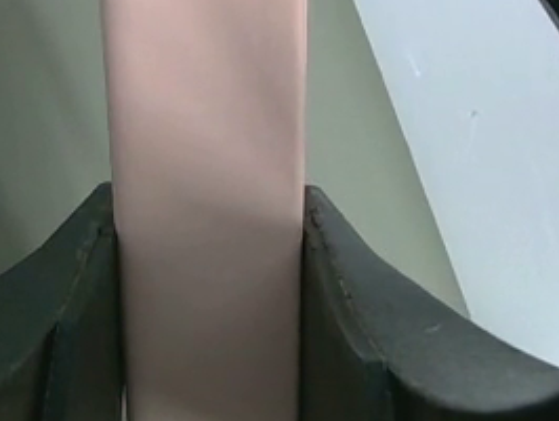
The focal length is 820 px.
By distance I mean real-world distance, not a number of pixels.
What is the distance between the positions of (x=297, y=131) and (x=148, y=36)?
0.024 m

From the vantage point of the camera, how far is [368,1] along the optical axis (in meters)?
0.463

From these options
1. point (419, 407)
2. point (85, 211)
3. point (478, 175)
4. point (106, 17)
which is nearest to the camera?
point (419, 407)

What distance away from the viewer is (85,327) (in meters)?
0.099

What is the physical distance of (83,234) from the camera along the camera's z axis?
0.115m

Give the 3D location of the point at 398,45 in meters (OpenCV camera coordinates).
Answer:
(0.069, -0.097, 0.479)

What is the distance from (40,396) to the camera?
3.11 inches

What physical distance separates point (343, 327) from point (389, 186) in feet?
1.158

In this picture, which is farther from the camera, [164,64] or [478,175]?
[478,175]

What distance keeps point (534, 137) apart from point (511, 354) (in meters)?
0.447

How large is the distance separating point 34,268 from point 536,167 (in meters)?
0.455

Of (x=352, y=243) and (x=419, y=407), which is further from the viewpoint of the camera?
(x=352, y=243)

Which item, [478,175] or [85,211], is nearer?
[85,211]

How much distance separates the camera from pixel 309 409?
127 millimetres

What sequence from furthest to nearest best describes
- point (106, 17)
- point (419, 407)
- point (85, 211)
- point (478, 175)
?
1. point (478, 175)
2. point (85, 211)
3. point (106, 17)
4. point (419, 407)

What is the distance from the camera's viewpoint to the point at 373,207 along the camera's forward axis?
1.313 feet

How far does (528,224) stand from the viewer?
543 mm

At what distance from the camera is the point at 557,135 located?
0.500 m

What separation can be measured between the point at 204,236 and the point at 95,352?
0.022m

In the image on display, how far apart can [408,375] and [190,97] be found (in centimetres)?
5.3

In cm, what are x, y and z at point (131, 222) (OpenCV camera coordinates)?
(-2.1, 0.2, 11.5)

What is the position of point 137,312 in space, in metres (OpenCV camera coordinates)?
(-0.021, 0.015, 0.121)

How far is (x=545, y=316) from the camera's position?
58.7 centimetres
